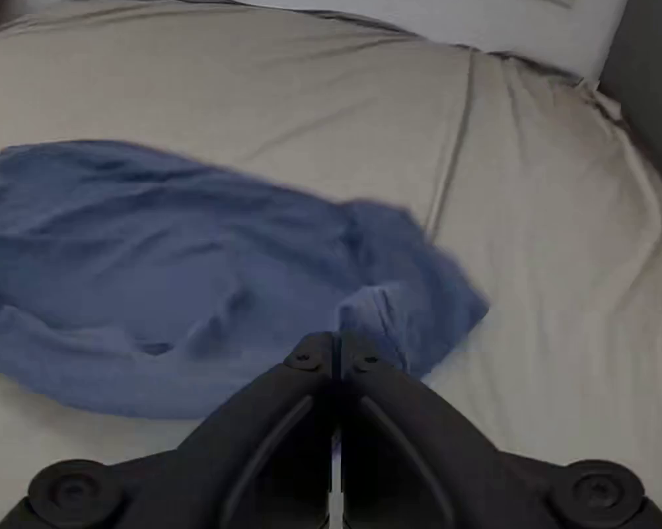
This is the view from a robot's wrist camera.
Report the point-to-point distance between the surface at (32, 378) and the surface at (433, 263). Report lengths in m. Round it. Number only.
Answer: 0.39
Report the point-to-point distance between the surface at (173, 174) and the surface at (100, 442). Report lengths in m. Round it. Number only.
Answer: 0.31
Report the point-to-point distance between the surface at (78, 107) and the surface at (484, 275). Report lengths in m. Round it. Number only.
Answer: 0.68
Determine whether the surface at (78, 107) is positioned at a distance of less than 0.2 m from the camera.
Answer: No
